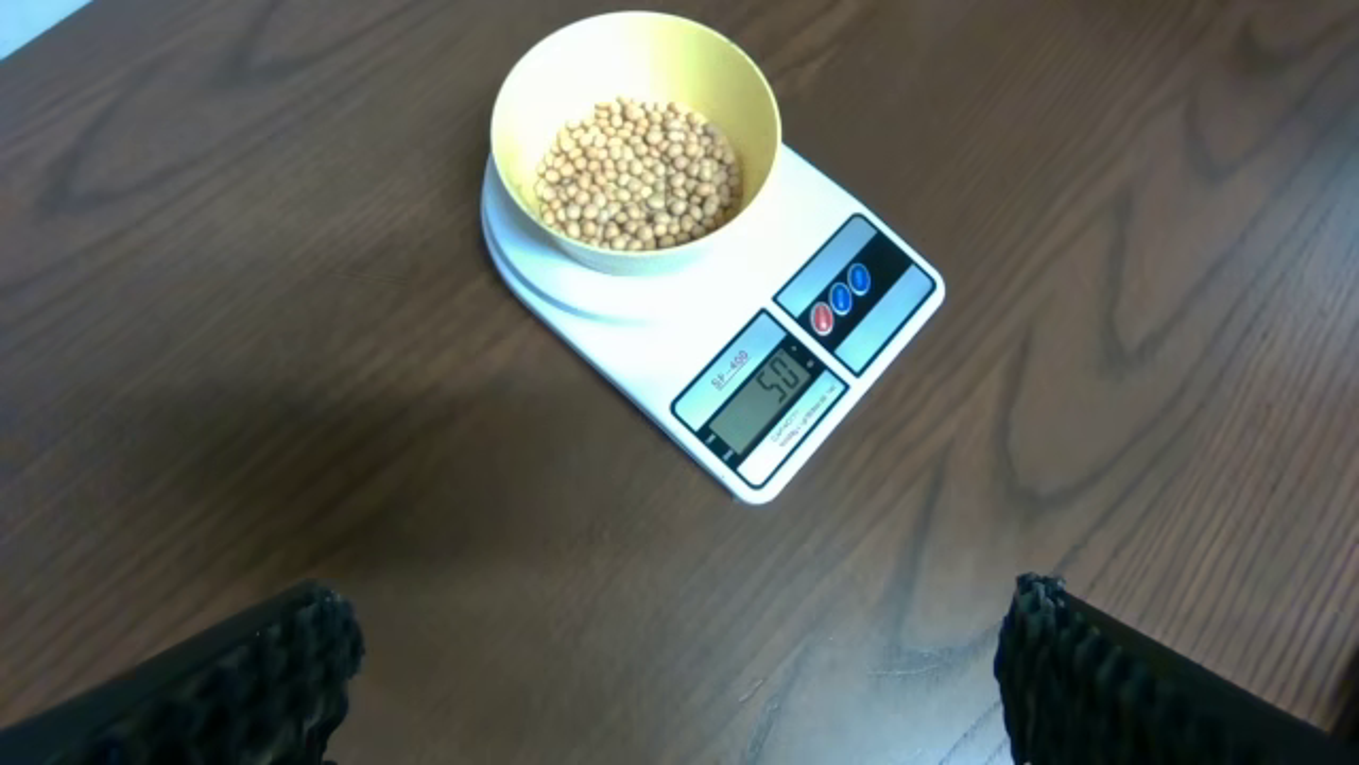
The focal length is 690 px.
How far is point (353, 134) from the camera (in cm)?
37.3
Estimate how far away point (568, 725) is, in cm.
28.3
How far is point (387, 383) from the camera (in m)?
0.328
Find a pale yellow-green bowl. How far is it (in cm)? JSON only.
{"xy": [648, 56], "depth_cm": 31.5}
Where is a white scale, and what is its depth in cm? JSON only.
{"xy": [744, 343], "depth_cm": 32.0}
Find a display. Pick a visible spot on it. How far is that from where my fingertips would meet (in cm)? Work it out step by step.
Where the fingertips would meet: pixel (677, 627), depth ≈ 9.5 cm
Display: pixel (776, 383), depth ≈ 31.7 cm
Forward = object depth − fingertip depth = 31.7 − 9.5 = 22.2 cm
Right of the fingertips ≈ 4.3 cm
Down from the fingertips ≈ -3.4 cm
Distance = √(forward² + right² + down²) = √(22.2² + 4.3² + (-3.4)²) = 22.9 cm
